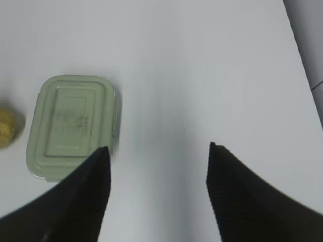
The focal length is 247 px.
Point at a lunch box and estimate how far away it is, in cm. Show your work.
Location: (73, 126)
Opposite edges: (32, 120), (118, 138)
Span in the image = sqrt((118 - 32)^2 + (138 - 120)^2) = 88 px
Real span ≈ 11.9 cm
Depth = focal length * real span / span in the image = 247 * 11.9 / 88 = 33.4 cm
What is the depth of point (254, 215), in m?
0.07
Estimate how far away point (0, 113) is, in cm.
33.4
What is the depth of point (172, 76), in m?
0.42
